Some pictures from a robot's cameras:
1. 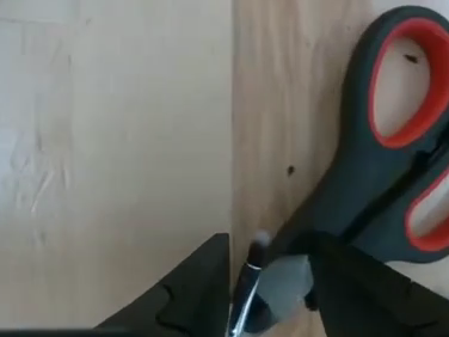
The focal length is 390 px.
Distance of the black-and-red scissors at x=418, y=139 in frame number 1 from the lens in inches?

Along the camera's viewing axis, the black-and-red scissors at x=418, y=139 in frame number 1 is 4 inches out.

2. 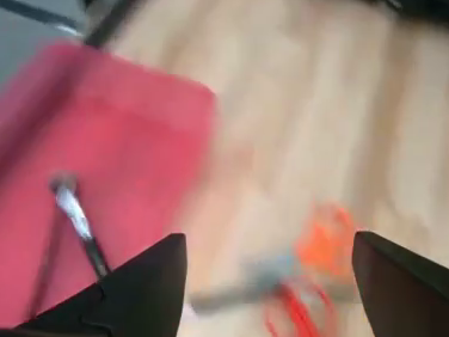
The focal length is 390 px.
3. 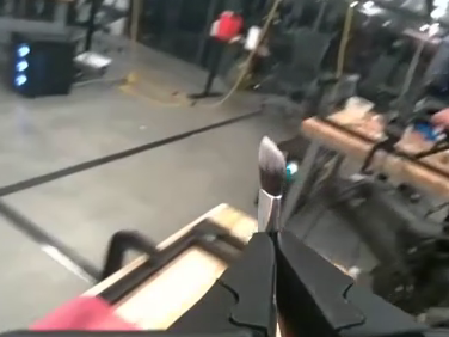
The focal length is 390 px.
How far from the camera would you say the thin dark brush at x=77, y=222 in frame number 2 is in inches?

Measured from the camera, the thin dark brush at x=77, y=222 in frame number 2 is 14 inches away.

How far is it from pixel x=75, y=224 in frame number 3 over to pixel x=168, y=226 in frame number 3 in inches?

The distance of pixel x=75, y=224 in frame number 3 from pixel x=168, y=226 in frame number 3 is about 19 inches.

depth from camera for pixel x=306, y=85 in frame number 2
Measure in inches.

Judging by eye, pixel x=306, y=85 in frame number 2 is 17 inches from the camera.

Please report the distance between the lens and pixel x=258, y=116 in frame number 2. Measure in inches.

The distance from the camera to pixel x=258, y=116 in frame number 2 comes out to 17 inches.

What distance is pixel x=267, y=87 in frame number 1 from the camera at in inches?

The distance from the camera to pixel x=267, y=87 in frame number 1 comes out to 4 inches.

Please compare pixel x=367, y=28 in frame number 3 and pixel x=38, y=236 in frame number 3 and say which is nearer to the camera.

In the depth comparison of pixel x=367, y=28 in frame number 3 and pixel x=38, y=236 in frame number 3, the closer one is pixel x=38, y=236 in frame number 3.

